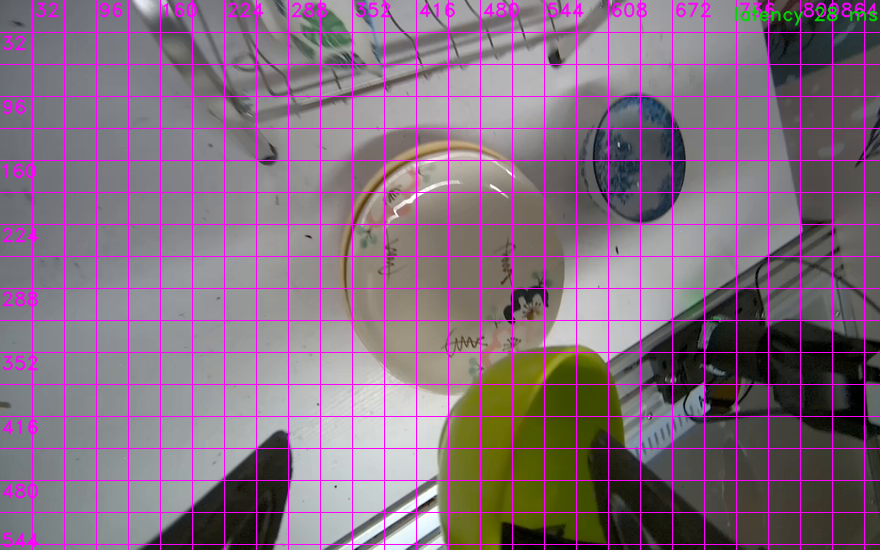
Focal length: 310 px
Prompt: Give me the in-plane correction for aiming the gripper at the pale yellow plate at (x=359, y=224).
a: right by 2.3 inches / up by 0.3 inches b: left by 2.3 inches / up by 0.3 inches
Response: b

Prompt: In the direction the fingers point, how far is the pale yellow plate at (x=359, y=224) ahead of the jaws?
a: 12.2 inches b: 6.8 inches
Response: b

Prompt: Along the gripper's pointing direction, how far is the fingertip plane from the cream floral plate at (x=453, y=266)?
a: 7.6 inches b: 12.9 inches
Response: a

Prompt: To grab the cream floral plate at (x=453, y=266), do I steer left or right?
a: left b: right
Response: b

